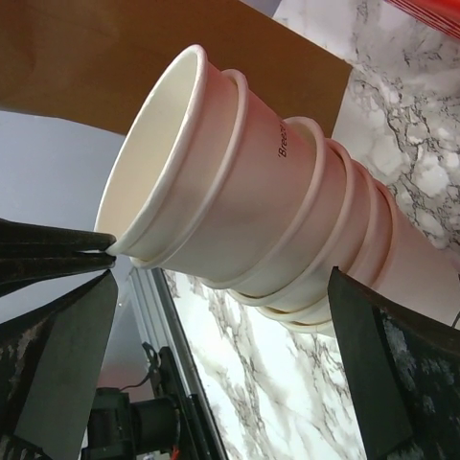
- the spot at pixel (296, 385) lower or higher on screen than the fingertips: Lower.
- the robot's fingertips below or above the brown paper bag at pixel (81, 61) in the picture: Below.
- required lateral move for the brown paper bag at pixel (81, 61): Left.
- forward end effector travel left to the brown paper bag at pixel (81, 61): 14 cm.
